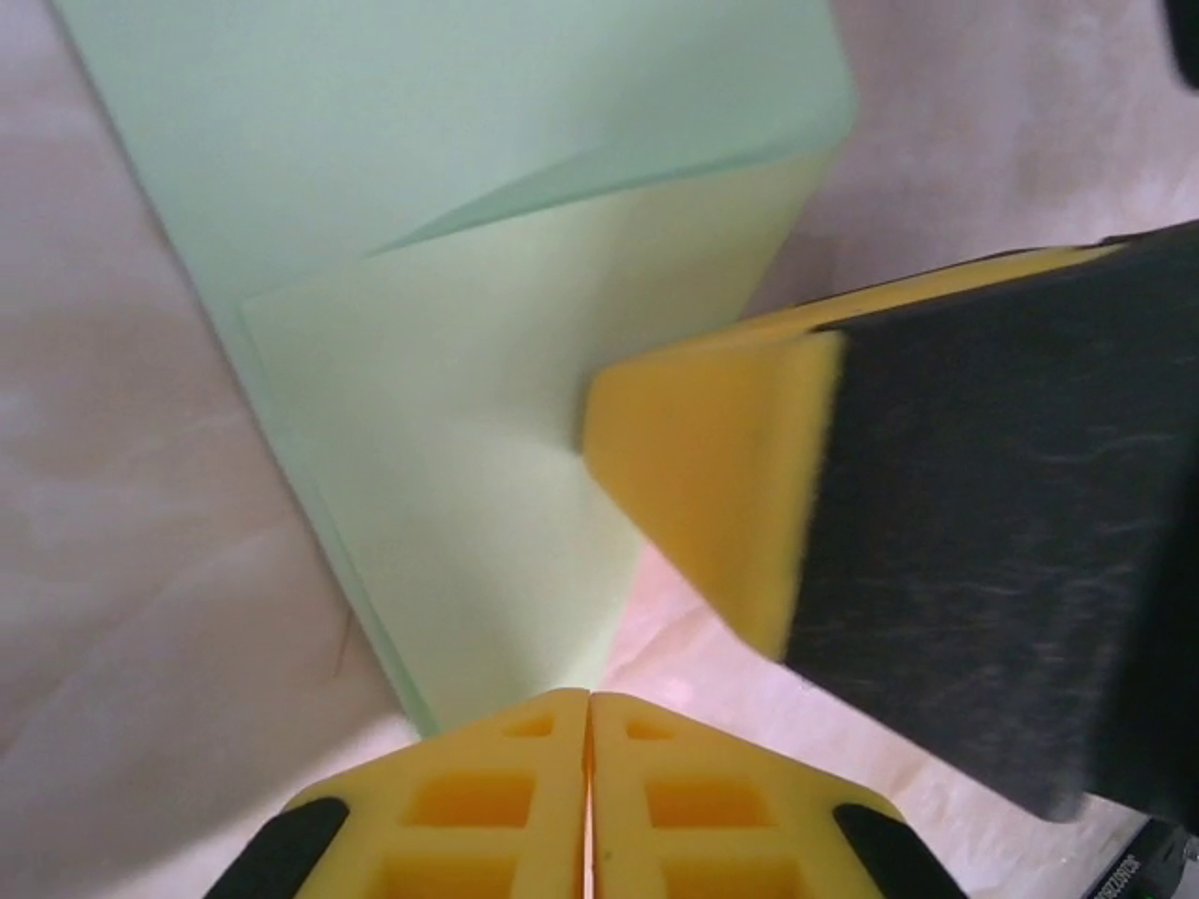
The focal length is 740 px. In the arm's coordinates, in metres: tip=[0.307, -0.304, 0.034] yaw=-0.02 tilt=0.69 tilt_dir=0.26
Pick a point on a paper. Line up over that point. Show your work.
Paper: pixel (439, 206)
Spot straight below the gripper: (515, 663)
Error right in the image ≈ -0.009 m
Error up in the image ≈ 0.063 m
Image right, in the arm's axes = (cos(yaw), sin(yaw)) = (cos(-0.02), sin(-0.02)) = (1.000, -0.020)
Image up, in the arm's axes = (-sin(yaw), cos(yaw)) = (0.020, 1.000)
Move = error right · image right + error up · image up = -0.009 · (1.000, -0.020) + 0.063 · (0.020, 1.000) = (-0.008, 0.063) m
Goal = tip + move = (0.307, -0.304) + (-0.008, 0.063) = (0.299, -0.241) m
Distance to move = √((-0.008)² + 0.063²) = 0.064 m
Already lined up (within 0.02 m)? 0.064 ≥ 0.02, so no
